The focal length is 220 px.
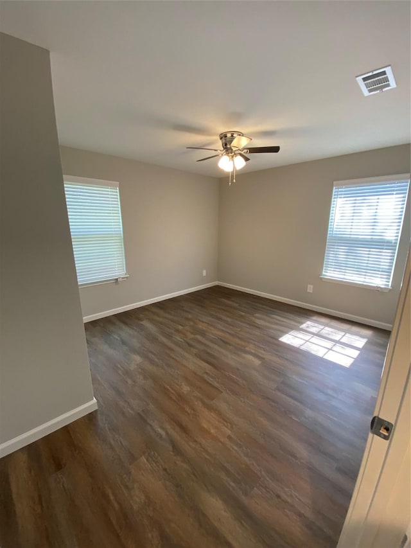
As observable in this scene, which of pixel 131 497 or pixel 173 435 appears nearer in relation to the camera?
pixel 131 497

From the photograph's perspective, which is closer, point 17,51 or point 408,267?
point 408,267

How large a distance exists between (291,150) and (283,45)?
1.97 m

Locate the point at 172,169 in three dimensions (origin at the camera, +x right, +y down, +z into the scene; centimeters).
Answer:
(-60, -191, 408)

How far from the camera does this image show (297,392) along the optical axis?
2.07 metres

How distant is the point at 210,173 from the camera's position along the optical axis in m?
4.49

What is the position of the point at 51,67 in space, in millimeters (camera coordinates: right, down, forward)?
(-994, -1331, 1438)

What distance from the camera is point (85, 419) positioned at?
1.78m

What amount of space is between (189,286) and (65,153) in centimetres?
308

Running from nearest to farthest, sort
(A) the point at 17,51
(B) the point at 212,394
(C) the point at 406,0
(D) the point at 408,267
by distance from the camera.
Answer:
(D) the point at 408,267
(C) the point at 406,0
(A) the point at 17,51
(B) the point at 212,394

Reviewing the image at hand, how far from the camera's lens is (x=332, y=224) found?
11.5 ft

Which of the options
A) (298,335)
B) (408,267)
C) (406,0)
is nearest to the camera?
(408,267)

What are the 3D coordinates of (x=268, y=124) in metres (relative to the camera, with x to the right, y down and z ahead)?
(0.63, -1.49, 2.22)

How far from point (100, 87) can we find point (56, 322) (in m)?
1.75

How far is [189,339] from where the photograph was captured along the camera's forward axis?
2.94 m

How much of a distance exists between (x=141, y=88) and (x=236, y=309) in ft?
10.6

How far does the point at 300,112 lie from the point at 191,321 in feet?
9.32

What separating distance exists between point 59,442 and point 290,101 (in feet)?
10.3

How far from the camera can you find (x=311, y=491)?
1310mm

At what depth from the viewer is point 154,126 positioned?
2.29 meters

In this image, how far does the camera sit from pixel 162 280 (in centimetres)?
434

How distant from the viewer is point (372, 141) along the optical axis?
2721 millimetres
